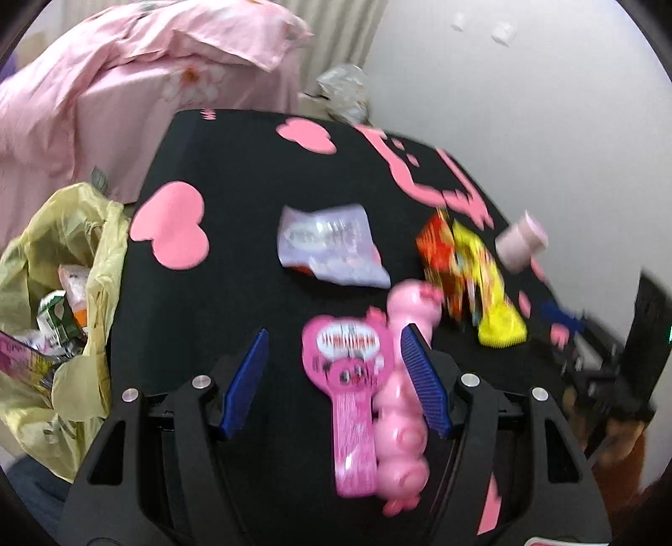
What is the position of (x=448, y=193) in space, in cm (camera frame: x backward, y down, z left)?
(-34.0, -10.9, -16.8)

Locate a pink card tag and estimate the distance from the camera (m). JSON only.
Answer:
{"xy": [353, 390], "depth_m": 0.121}

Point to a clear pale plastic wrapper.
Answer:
(331, 248)

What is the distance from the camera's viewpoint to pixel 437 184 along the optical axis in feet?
1.127

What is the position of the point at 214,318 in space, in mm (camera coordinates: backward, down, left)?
(-134, 28, 67)

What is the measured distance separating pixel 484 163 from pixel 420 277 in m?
0.865

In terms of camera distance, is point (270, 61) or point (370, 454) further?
point (270, 61)

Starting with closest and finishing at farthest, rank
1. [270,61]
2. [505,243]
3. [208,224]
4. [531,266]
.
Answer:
1. [208,224]
2. [270,61]
3. [505,243]
4. [531,266]

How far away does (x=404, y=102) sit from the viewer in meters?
1.203

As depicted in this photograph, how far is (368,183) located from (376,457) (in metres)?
0.256

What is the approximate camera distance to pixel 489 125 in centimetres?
72.4

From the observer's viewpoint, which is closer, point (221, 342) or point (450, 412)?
point (450, 412)

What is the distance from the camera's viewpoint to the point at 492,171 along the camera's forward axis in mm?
768

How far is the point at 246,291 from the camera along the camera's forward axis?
152 millimetres

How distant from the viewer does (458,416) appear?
62mm

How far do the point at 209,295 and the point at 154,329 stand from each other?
4.0cm

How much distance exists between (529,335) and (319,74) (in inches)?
87.11

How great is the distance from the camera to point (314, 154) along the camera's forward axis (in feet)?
0.907

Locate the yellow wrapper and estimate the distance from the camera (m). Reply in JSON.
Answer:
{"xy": [491, 286], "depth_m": 0.221}

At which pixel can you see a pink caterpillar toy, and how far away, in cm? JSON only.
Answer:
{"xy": [402, 420], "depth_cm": 11.6}

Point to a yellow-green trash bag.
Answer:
[63,294]

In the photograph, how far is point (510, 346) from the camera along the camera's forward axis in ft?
0.664
